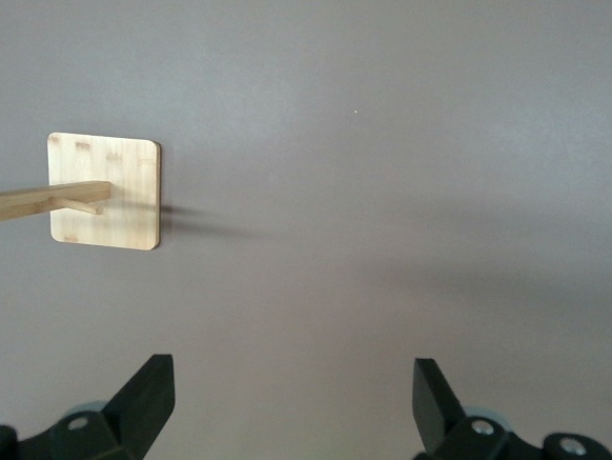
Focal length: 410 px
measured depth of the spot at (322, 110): 56.2 cm
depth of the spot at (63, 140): 58.9 cm
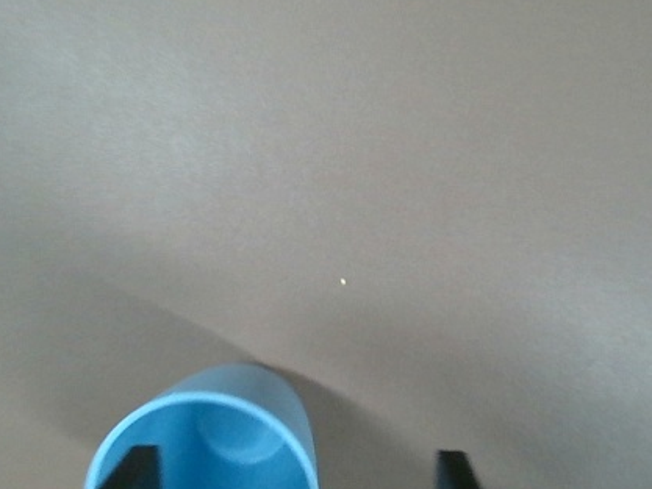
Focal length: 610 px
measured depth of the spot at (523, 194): 30.1 cm
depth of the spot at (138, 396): 30.4 cm
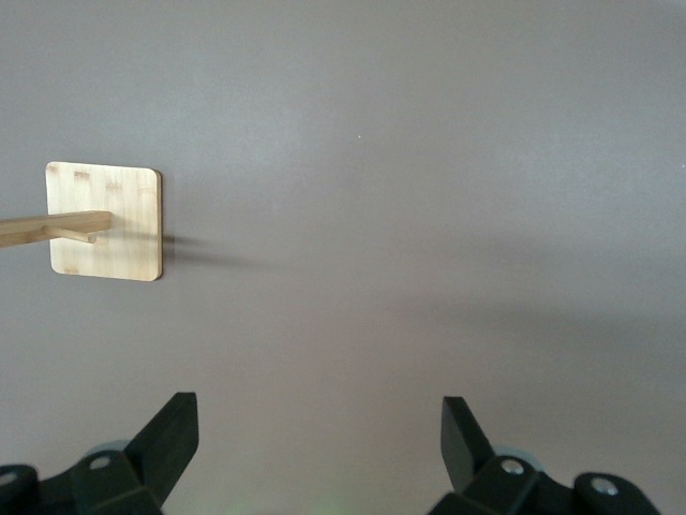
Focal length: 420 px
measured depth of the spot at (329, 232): 58.6 cm
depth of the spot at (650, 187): 55.7 cm
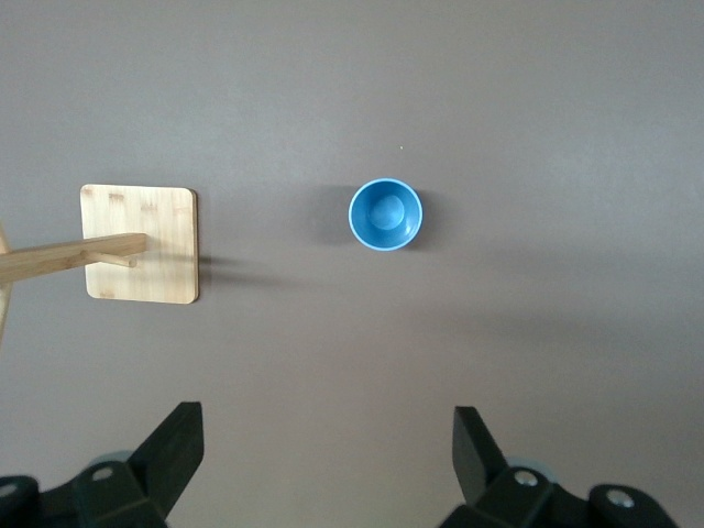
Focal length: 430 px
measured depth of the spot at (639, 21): 50.5 cm
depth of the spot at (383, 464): 62.7 cm
